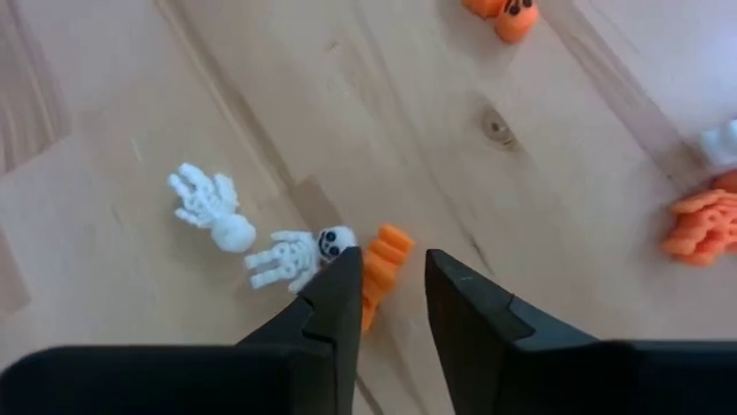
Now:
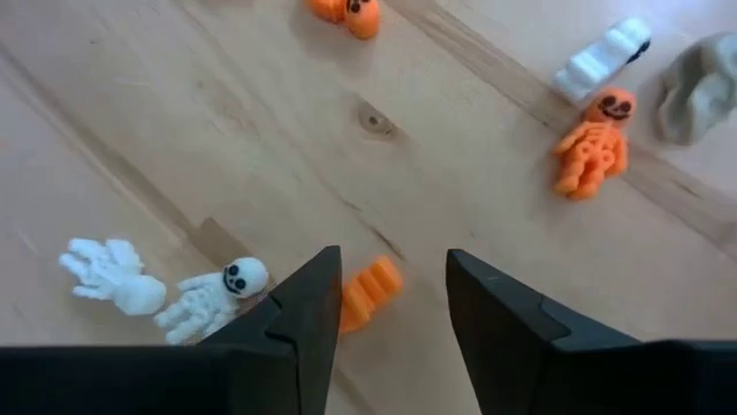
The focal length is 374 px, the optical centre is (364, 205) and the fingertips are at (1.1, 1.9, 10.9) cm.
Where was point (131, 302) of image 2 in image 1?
[227, 239]
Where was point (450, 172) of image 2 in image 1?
[559, 199]
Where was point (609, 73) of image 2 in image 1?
out of view
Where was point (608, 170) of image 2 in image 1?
[730, 244]
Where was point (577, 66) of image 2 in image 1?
[733, 132]
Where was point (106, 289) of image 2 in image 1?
[205, 218]
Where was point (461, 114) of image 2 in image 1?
[585, 145]
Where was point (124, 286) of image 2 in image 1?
[223, 221]
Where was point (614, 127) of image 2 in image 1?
out of view
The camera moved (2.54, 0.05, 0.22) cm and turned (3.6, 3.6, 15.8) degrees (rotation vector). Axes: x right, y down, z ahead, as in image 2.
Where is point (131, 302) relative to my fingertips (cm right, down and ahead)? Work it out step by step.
Match in image 1: (227, 239)
Lens distortion: small
With the camera's turn undone = (227, 239) rotated by (-3.6, -3.6, -15.8) degrees = (217, 304)
Shift in x = 217 - 131 = 86 px
Pixels from centre = 217 - 364 = -147 px
Depth = (focal length · move right - pixels from centre · move ahead) / shift = (374 · 2.54 - (-147) · 0.22) / 86 = (949.96 - (-32.34)) / 86 = 982.3 / 86 = 11.4 cm
Right of the camera = (x - centre x) · depth / focal length = (131 - 364) · 11.4 / 374 = -7.1 cm
Down from the camera = (y - centre y) · depth / focal length = (302 - 205) · 11.4 / 374 = 3.0 cm
Offset = (right, down, depth) - fingertips = (-7.1, 3.0, 11.4) - (1.1, 1.9, 10.9) = (-8.2, 1.1, 0.5) cm
Between the fingers? no
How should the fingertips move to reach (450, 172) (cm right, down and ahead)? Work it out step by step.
Match in image 1: (559, 199)
Lens distortion: small
With the camera's turn undone = (559, 199) rotated by (-3.6, -3.6, -15.8) degrees = (524, 174)
Shift in x = 524 - 450 = 74 px
Pixels from centre = 524 - 364 = 160 px
Depth = (focal length · move right - pixels from centre · move ahead) / shift = (374 · 2.54 - 160 · 0.22) / 74 = (949.96 - 35.2) / 74 = 914.76 / 74 = 12.4 cm
Right of the camera = (x - centre x) · depth / focal length = (450 - 364) · 12.4 / 374 = 2.9 cm
Down from the camera = (y - centre y) · depth / focal length = (172 - 205) · 12.4 / 374 = -1.1 cm
Offset = (right, down, depth) - fingertips = (2.9, -1.1, 12.4) - (1.1, 1.9, 10.9) = (1.8, -3.0, 1.5) cm
Between the fingers? no
